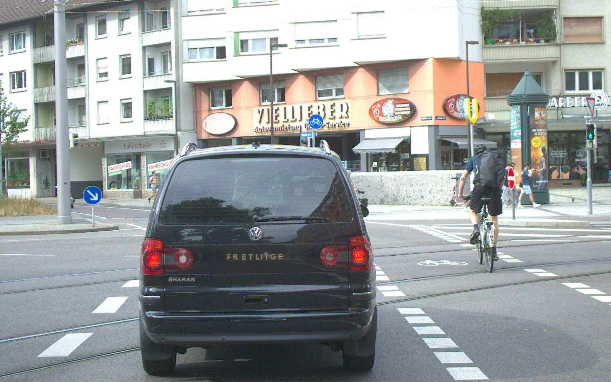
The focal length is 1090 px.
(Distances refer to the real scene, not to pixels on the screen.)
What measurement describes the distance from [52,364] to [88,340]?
4.26 ft

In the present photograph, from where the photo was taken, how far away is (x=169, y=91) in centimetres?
6928

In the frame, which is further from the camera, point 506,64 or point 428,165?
point 506,64

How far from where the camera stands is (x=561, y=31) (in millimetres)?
57819

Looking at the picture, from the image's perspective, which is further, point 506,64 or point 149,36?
point 149,36

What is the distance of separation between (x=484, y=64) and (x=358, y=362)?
167ft

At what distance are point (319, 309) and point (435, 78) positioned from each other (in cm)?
4857

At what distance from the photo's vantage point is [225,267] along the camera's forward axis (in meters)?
7.17

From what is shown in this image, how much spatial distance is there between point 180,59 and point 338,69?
530 inches

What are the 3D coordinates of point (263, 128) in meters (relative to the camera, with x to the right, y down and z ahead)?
(-2.35, -3.42, 63.75)

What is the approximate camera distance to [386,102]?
56893mm

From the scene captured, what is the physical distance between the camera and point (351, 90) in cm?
5969

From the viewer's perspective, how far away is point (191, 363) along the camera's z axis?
7869 millimetres

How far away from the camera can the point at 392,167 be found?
5720 cm

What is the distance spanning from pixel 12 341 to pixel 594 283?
7662mm

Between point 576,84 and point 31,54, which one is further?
point 31,54

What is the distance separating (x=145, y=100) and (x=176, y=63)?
3066 mm

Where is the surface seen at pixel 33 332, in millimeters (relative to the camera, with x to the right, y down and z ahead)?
(-2658, 1420, 10744)

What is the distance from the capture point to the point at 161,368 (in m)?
7.51

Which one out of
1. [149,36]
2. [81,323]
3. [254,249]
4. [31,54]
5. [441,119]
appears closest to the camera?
[254,249]

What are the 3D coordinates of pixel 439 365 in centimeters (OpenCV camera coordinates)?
(108, 141, 865)

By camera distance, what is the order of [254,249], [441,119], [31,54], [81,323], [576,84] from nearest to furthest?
1. [254,249]
2. [81,323]
3. [441,119]
4. [576,84]
5. [31,54]

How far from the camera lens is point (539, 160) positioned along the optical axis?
43.6 metres
